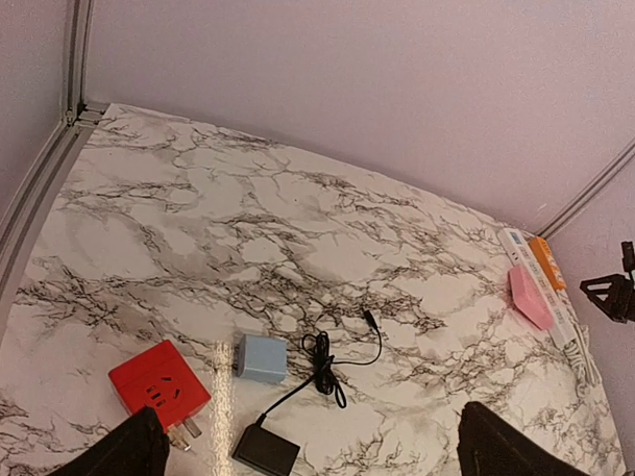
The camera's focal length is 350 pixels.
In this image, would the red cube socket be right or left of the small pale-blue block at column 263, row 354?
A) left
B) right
A
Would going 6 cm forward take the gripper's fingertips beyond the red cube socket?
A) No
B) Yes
A
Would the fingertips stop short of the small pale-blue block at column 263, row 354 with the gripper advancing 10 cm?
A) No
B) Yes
B
